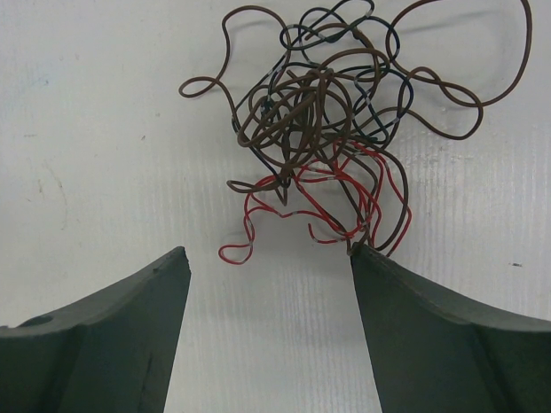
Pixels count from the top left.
- sensor-to-pixel (161, 395) distance: 11 centimetres.
- estimated depth of pixel (361, 256): 14 centimetres.
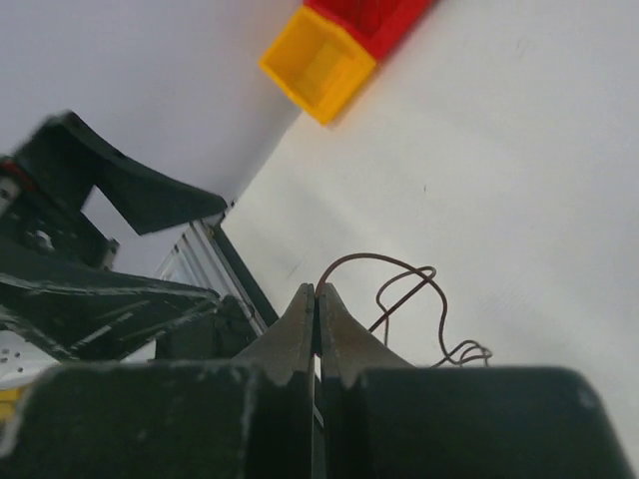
- sensor-to-pixel (234, 301) distance: 63 centimetres.
- estimated depth of pixel (432, 100): 52 centimetres.
